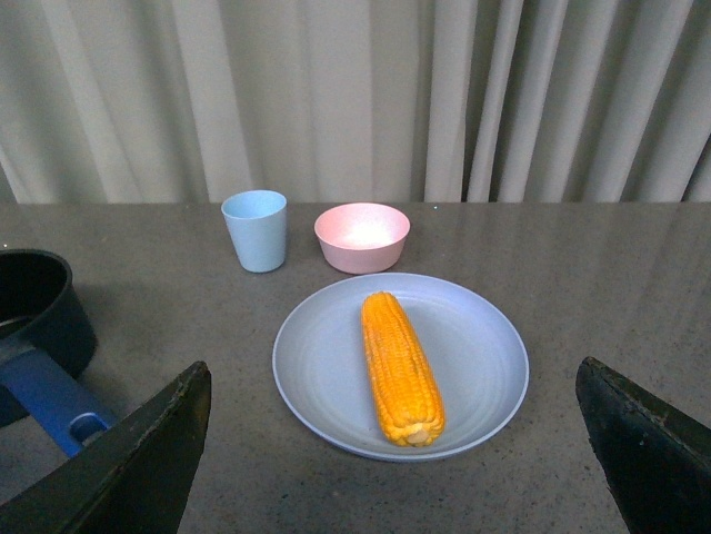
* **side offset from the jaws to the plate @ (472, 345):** Right 0.10 metres
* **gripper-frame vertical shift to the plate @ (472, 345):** Down 0.20 metres
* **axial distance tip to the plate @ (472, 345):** 0.25 metres
